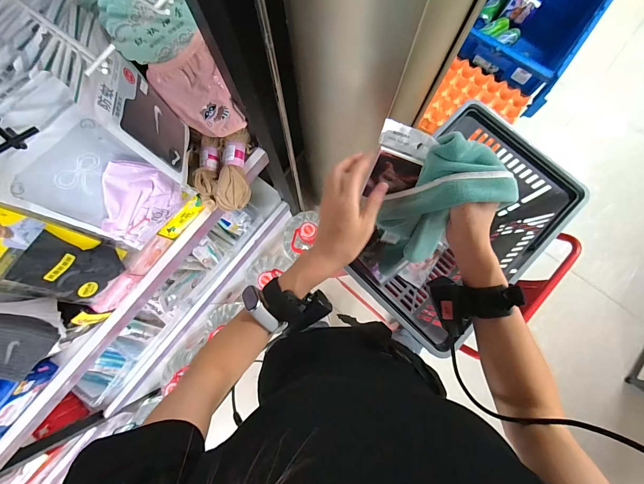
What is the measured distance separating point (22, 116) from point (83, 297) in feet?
1.006

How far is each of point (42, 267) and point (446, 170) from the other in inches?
21.91

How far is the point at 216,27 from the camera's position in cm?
38.4

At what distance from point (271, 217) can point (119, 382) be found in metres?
0.690

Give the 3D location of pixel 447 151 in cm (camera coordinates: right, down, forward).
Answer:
(13.7, -9.9, 33.5)

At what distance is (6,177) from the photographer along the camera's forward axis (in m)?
0.344

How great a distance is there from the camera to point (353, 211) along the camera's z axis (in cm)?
35.2

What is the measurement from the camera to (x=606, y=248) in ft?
4.822

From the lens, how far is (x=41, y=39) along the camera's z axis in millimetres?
355

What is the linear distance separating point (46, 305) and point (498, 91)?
1.321 metres

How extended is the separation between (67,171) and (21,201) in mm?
59

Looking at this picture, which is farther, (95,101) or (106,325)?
(106,325)

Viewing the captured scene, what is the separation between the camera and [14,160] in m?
0.340

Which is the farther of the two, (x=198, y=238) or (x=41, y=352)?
(x=198, y=238)

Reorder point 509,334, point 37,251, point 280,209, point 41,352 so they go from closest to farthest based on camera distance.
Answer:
point 509,334 → point 37,251 → point 41,352 → point 280,209

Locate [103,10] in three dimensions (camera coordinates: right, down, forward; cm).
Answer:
(-26.4, -27.9, 37.1)

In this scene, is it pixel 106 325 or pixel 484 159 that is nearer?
pixel 484 159

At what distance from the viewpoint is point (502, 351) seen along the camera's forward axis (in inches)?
13.49

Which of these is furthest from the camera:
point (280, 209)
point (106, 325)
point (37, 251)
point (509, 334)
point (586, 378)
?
point (586, 378)

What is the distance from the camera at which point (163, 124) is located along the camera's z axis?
1.544 ft

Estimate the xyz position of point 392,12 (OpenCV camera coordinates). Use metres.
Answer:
(0.121, -0.393, 0.526)

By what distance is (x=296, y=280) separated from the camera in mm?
361

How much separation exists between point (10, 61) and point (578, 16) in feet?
6.059
